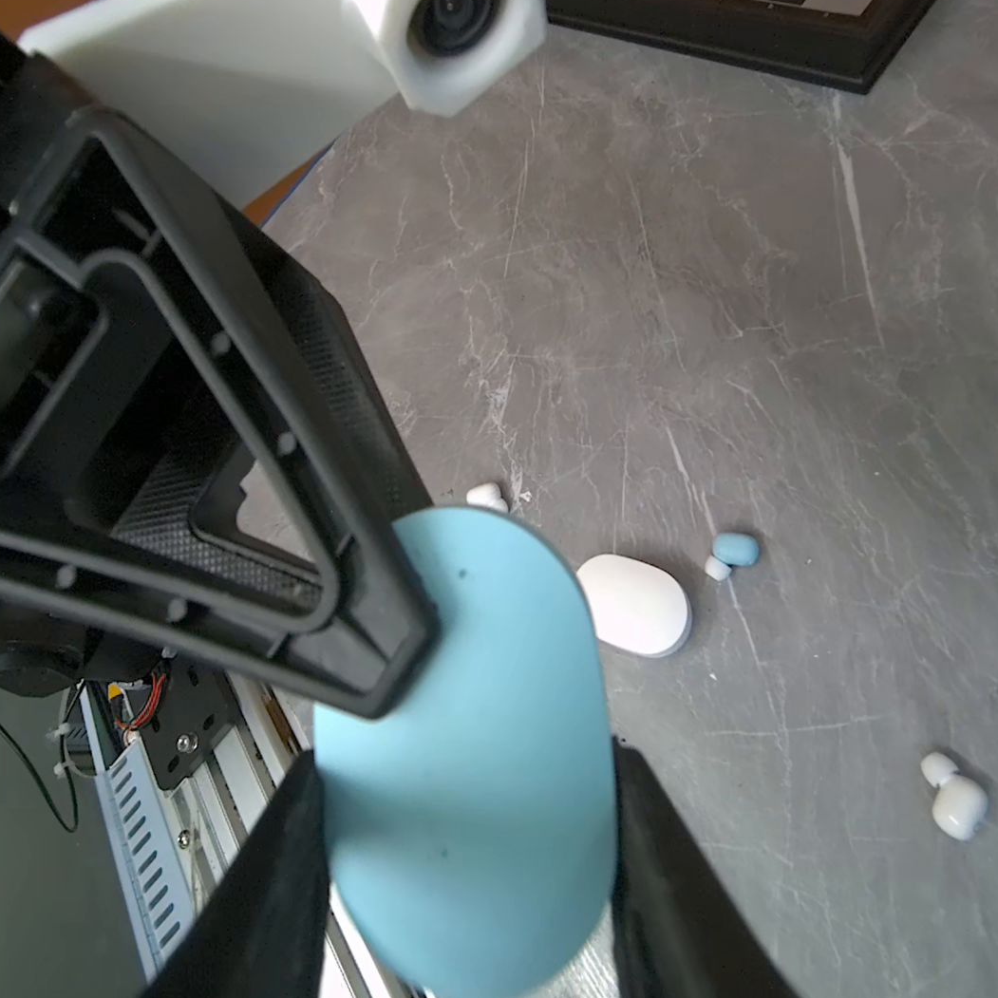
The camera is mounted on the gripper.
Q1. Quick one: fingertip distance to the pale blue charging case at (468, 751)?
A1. 2cm

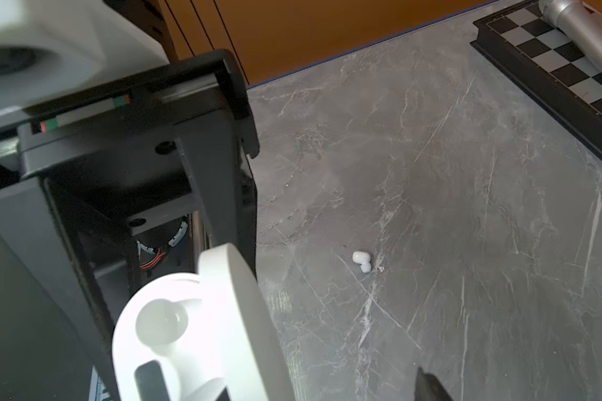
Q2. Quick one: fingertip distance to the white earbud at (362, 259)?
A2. 32cm

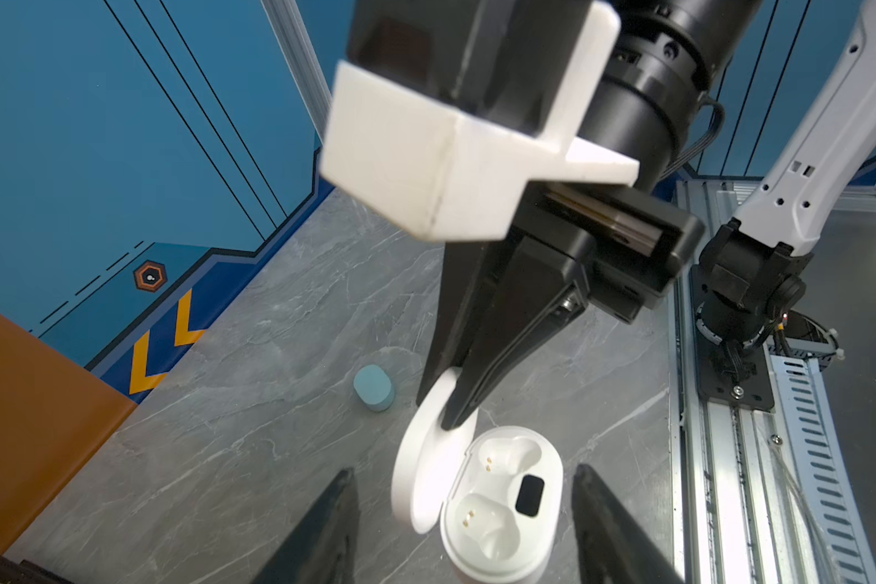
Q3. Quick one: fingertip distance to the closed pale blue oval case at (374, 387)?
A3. 41cm

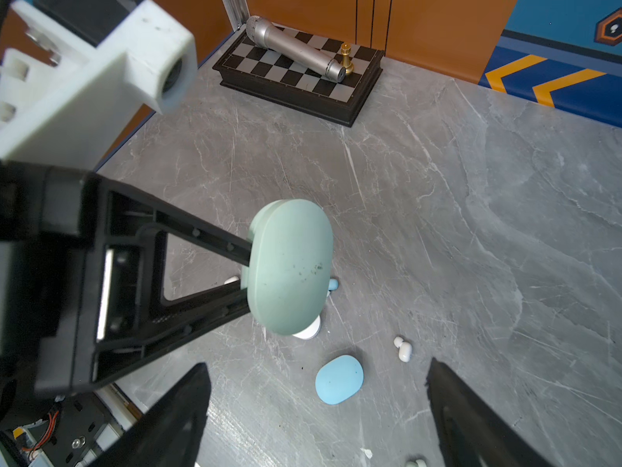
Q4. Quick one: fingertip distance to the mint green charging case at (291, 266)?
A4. 4cm

